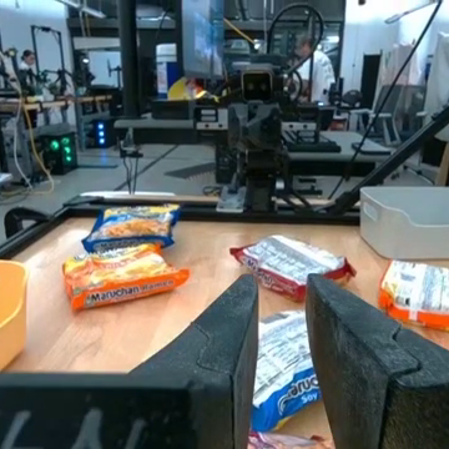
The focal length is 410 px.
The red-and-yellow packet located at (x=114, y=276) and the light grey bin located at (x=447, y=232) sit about 47.5 centimeters from each other.
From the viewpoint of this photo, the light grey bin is 60.2 centimeters away.
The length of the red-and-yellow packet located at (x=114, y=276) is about 12.0 centimeters.
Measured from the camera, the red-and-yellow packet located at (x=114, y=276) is 47.2 centimeters away.
